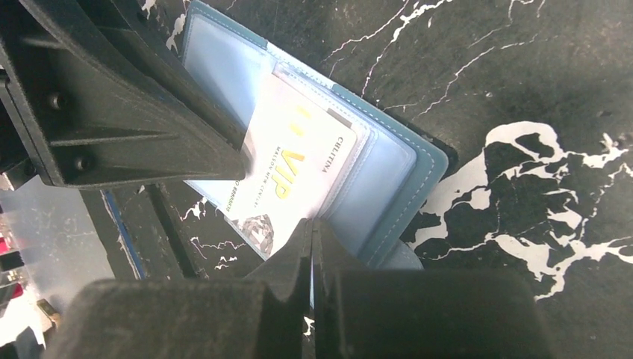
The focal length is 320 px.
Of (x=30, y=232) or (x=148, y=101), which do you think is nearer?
(x=148, y=101)

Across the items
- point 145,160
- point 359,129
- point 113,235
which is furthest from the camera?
point 113,235

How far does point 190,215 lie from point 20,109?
11.9 centimetres

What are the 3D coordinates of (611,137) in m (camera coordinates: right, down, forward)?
(0.085, -0.013, 0.092)

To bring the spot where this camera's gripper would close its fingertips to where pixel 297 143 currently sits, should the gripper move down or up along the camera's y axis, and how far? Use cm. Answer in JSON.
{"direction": "up", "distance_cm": 3.6}

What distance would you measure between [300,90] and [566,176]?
0.102 m

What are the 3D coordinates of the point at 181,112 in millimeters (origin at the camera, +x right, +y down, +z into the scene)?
(-60, -31, 143)

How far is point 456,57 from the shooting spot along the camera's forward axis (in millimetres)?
112

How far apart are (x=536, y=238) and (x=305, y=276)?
0.082 metres

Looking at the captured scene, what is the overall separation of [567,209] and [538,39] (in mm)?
54

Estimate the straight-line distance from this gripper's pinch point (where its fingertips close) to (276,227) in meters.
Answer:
0.023

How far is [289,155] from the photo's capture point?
14.9 cm

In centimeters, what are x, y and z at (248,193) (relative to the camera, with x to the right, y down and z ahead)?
(-3.6, 0.5, 16.9)

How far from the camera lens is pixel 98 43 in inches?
4.80

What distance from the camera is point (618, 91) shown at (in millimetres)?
90

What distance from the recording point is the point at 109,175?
151mm

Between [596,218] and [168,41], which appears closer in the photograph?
[596,218]

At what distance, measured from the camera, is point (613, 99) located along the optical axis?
9.1 centimetres

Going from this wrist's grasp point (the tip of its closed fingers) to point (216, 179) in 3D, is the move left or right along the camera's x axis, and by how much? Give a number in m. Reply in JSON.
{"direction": "left", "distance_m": 0.048}

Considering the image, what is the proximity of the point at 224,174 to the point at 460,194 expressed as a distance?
0.107 meters

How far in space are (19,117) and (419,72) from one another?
156 mm

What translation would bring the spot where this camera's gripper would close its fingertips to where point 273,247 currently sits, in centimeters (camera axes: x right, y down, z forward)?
(-2.0, 1.4, 1.7)

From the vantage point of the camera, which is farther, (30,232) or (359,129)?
(30,232)

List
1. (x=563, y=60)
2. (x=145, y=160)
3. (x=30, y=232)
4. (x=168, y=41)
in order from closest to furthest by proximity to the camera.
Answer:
(x=563, y=60) → (x=145, y=160) → (x=168, y=41) → (x=30, y=232)

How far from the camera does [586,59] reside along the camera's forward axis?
0.303 ft

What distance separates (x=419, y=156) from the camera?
0.123 m

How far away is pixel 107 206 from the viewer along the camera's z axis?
302mm
